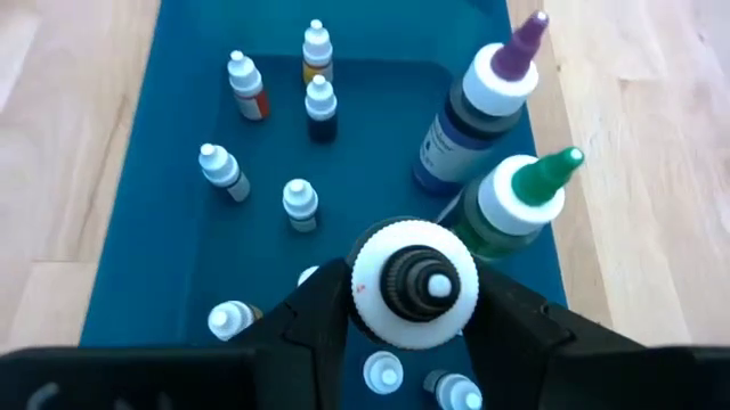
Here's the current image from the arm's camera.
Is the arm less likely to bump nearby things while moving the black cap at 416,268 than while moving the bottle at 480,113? yes
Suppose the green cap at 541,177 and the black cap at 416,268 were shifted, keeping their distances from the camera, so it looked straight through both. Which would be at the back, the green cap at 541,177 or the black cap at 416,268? the green cap
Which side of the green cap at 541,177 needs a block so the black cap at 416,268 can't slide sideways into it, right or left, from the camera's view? left
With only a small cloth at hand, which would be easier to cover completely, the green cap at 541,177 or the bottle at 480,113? the green cap
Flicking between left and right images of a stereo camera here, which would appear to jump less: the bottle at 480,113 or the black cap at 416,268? the bottle
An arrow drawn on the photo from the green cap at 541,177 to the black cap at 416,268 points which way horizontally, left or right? left
